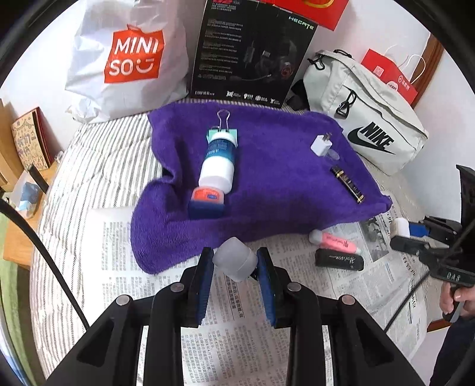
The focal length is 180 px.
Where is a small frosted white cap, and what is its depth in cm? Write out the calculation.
Pixel: (233, 257)
Edges: (224, 273), (247, 246)
Apparent size = sqrt((247 - 224)^2 + (273 - 246)^2) = 35 px
True size: about 2.3 cm
Distance from the camera = focal length * true size / apparent size = 180 * 2.3 / 35 = 11.8 cm
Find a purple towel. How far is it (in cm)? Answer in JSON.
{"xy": [286, 189], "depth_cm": 23.6}
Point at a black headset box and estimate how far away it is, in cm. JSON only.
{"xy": [249, 74], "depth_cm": 29.2}
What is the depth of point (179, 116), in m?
0.23
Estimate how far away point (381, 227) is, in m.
0.25
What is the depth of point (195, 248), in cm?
16.3
